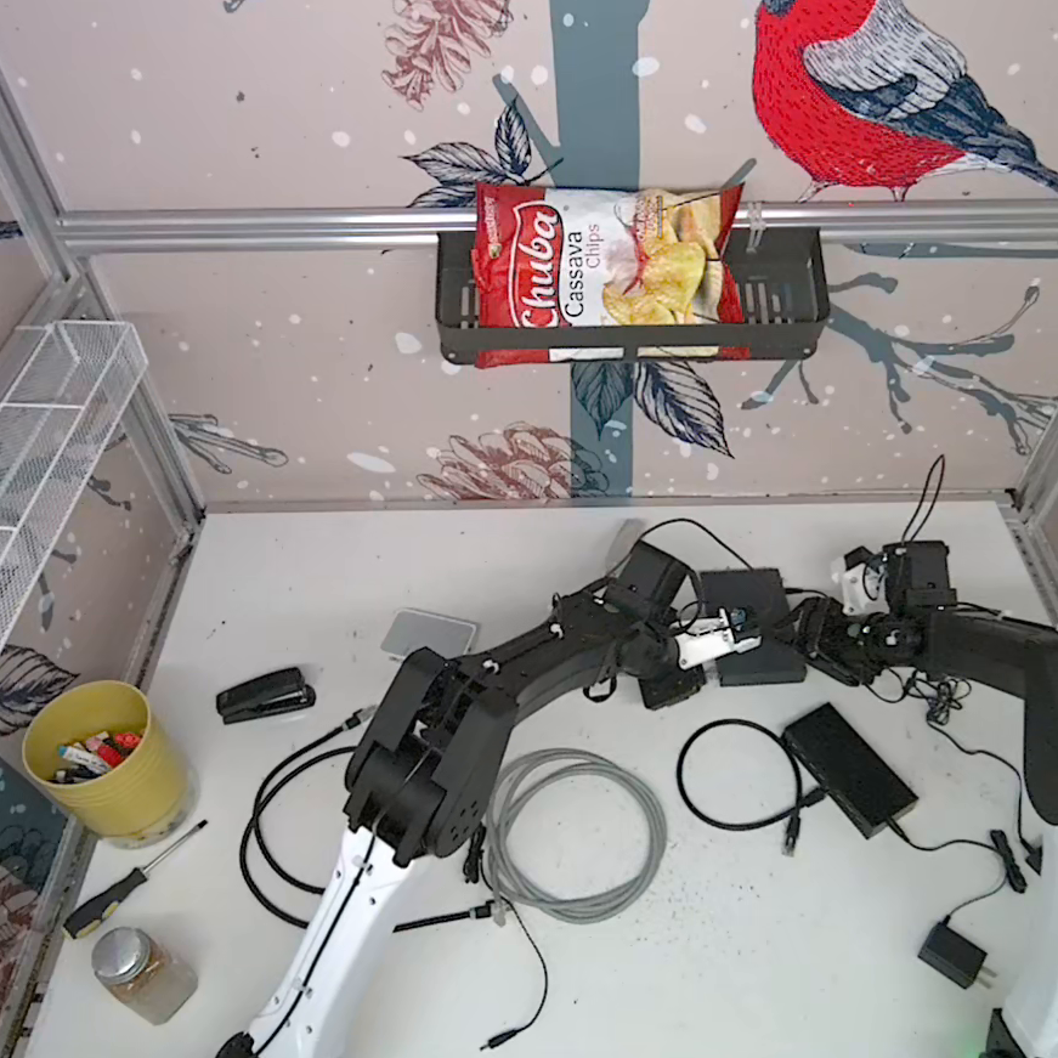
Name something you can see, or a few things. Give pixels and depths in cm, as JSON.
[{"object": "black coiled short cable", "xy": [791, 820], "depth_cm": 92.9}]
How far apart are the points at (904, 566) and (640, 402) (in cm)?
43.7
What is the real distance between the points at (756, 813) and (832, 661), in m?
0.182
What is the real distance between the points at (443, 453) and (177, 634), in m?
0.415
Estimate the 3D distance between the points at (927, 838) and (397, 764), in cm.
58.7
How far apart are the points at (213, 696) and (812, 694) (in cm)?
70.1
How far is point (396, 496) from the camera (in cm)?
126.6
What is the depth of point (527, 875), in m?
0.904
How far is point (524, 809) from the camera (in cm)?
94.1
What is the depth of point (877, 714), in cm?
100.5
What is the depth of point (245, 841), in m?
0.920
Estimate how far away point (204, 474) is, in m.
1.230
